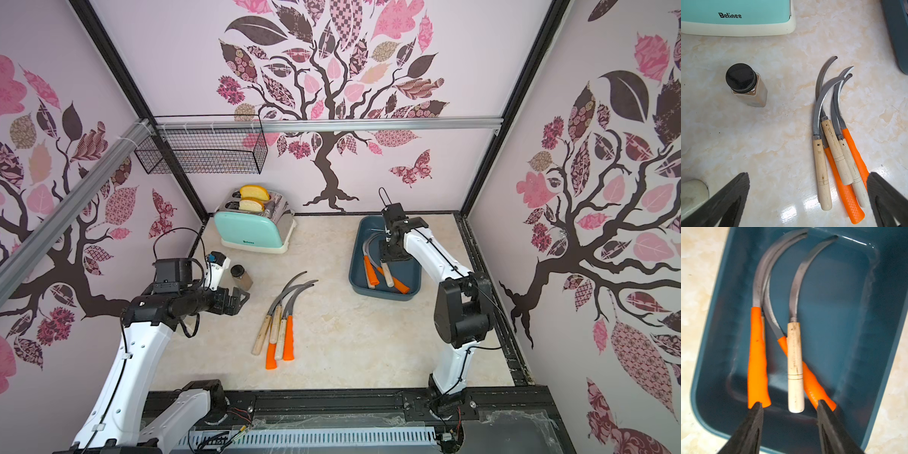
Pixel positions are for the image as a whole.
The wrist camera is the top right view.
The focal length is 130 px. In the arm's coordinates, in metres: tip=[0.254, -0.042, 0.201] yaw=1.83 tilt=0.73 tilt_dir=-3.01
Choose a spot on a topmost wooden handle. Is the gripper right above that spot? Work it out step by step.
Topmost wooden handle: pixel (836, 153)
Going straight down, the gripper lands at: (797, 156)
Gap right in the image ≈ 0.079 m
Gap up in the image ≈ 0.006 m
Image right, in the arm's axes = (cos(yaw), sin(yaw)) = (cos(1.83), sin(1.83)) = (-0.256, 0.967)
Image up, in the arm's axes = (-sin(yaw), cos(yaw)) = (-0.967, -0.256)
Move = gap right × image right + gap up × image up = 0.079 × (-0.256, 0.967) + 0.006 × (-0.967, -0.256) = (-0.026, 0.075) m
Target = tip + move = (0.254, -0.042) + (-0.026, 0.075) = (0.228, 0.033) m
Distance to move = √((-0.026)² + 0.075²) = 0.079 m
Lined up (within 0.02 m)? 0.079 ≥ 0.02, so no
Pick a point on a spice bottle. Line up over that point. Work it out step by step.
Spice bottle: pixel (745, 84)
Going straight down, the gripper lands at: (797, 156)
Gap right in the image ≈ -0.083 m
Gap up in the image ≈ 0.107 m
Image right, in the arm's axes = (cos(yaw), sin(yaw)) = (cos(1.83), sin(1.83)) = (-0.256, 0.967)
Image up, in the arm's axes = (-sin(yaw), cos(yaw)) = (-0.967, -0.256)
Move = gap right × image right + gap up × image up = -0.083 × (-0.256, 0.967) + 0.107 × (-0.967, -0.256) = (-0.082, -0.108) m
Target = tip + move = (0.254, -0.042) + (-0.082, -0.108) = (0.172, -0.150) m
Distance to move = √((-0.082)² + (-0.108)²) = 0.136 m
Already lined up (within 0.02 m)? 0.136 ≥ 0.02, so no
